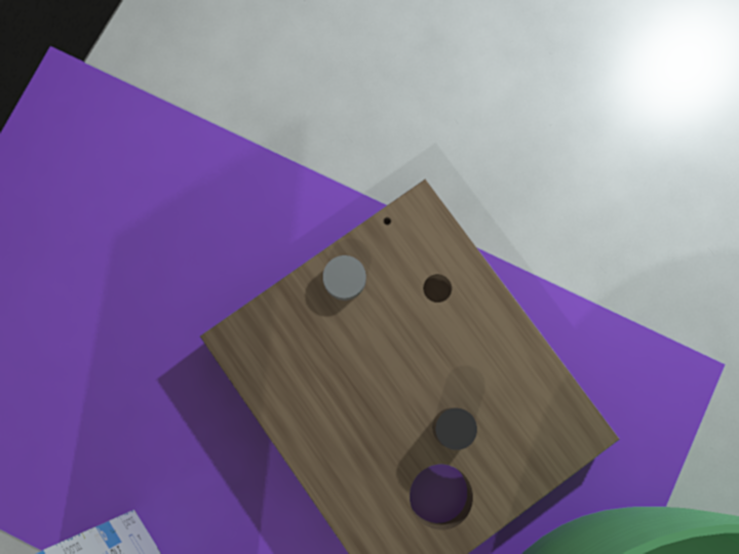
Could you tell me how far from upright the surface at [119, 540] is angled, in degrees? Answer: ~0°
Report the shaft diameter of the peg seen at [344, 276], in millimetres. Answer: ~22 mm
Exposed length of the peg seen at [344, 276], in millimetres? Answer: ~11 mm
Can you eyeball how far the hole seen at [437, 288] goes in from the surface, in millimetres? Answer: ~14 mm
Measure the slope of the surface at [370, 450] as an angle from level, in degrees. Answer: ~0°
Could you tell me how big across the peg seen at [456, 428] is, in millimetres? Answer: ~21 mm
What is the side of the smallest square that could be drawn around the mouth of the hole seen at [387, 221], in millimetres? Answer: ~5 mm
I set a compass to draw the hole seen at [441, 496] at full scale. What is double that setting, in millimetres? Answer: ~33 mm
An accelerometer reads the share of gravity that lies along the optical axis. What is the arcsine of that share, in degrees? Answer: ~81°
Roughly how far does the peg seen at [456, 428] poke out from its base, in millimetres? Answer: ~22 mm
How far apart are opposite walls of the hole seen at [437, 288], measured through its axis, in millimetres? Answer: ~16 mm
